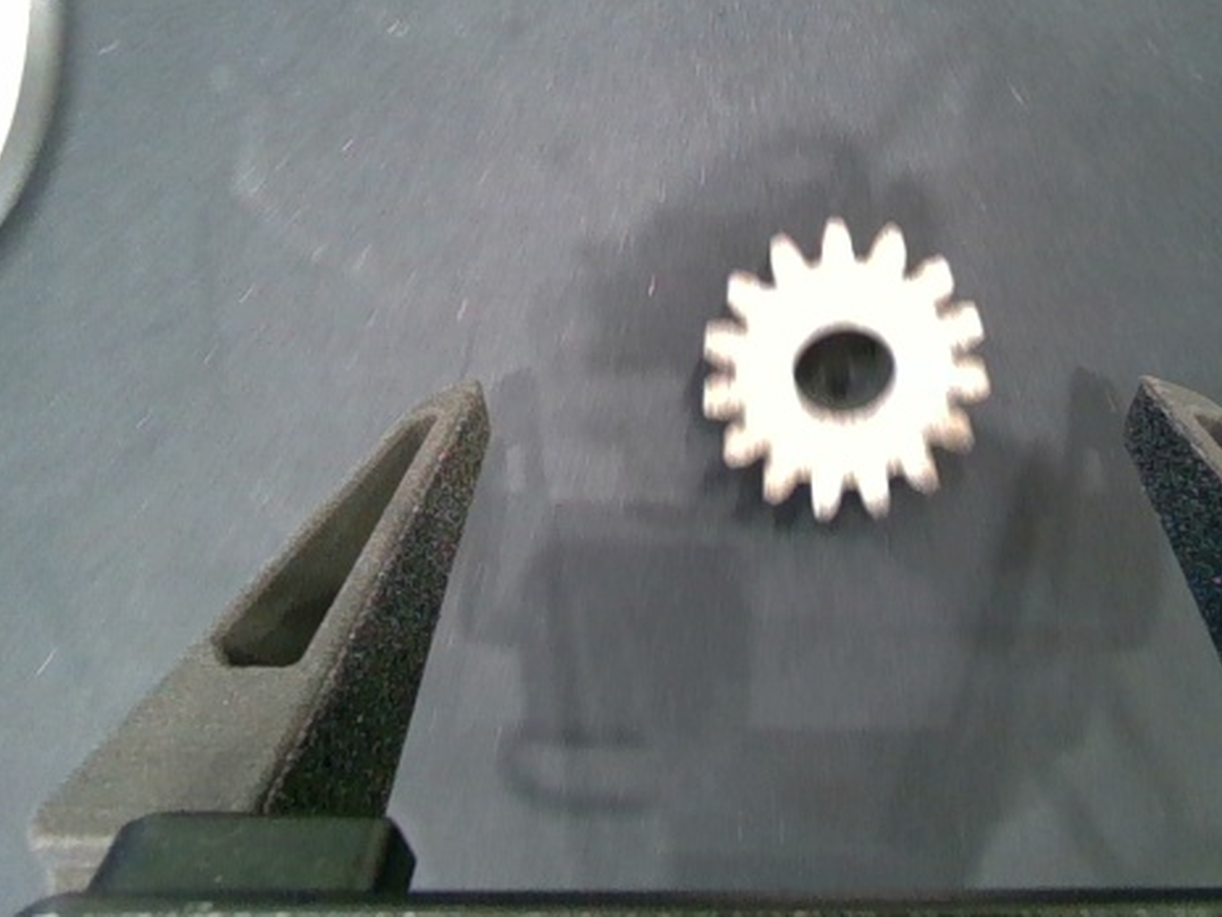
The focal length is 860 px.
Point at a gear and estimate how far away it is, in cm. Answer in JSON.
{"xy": [842, 379], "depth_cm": 14.8}
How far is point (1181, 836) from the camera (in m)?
0.171
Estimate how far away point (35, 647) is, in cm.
17.3
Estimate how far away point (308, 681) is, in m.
0.075
